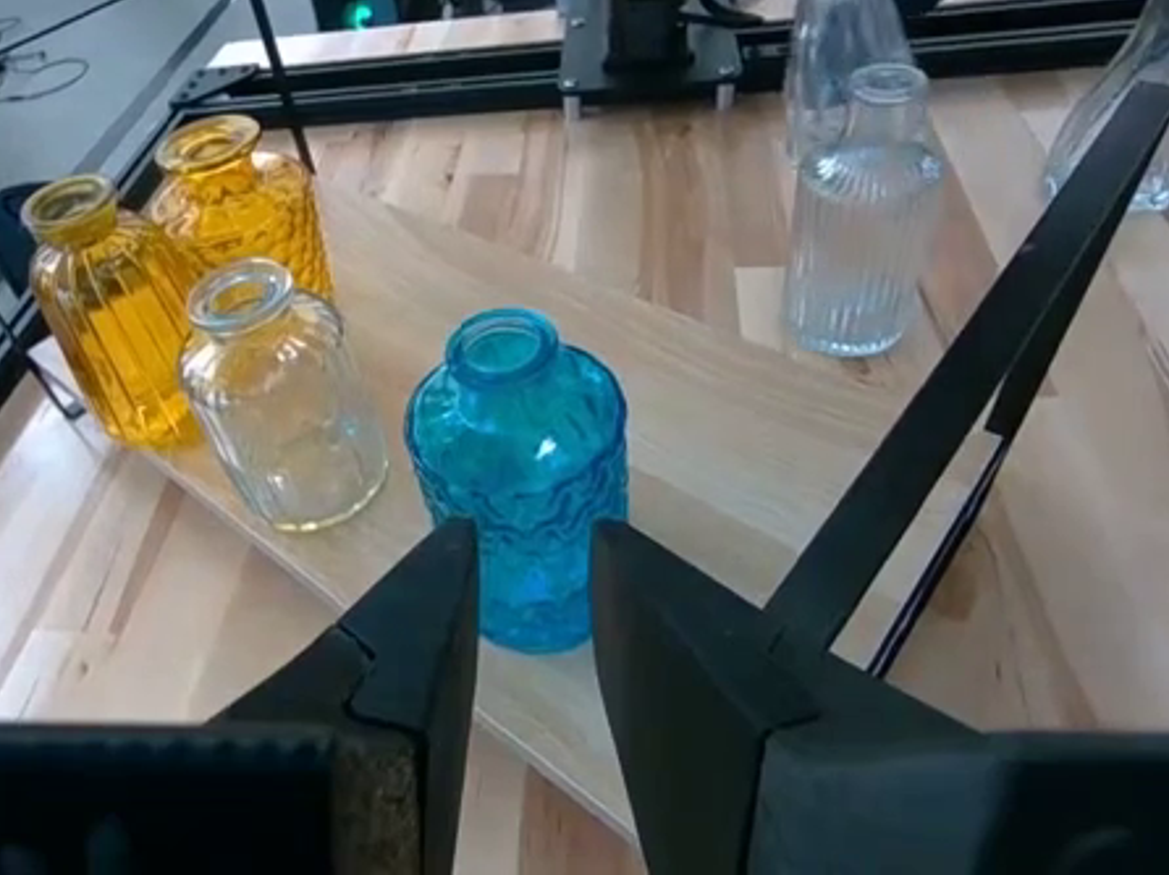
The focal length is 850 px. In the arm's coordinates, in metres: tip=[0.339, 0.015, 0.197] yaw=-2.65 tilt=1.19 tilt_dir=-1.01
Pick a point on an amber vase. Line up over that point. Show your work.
Amber vase: at (108, 271)
Where the gripper would land: below the image
Offset right in the image ≈ -0.161 m
Offset up in the image ≈ 0.208 m
Image right, in the arm's axes = (cos(yaw), sin(yaw)) = (cos(-2.65), sin(-2.65)) = (-0.882, -0.472)
Image up, in the arm's axes = (-sin(yaw), cos(yaw)) = (0.472, -0.882)
Move = offset right · image right + offset up · image up = -0.161 · (-0.882, -0.472) + 0.208 · (0.472, -0.882) = (0.240, -0.107) m
Goal = tip + move = (0.339, 0.015) + (0.240, -0.107) = (0.579, -0.092) m
Length of the move = √(0.240² + (-0.107)²) = 0.263 m
Lined up already (within 0.02 m)? 0.263 ≥ 0.02, so no
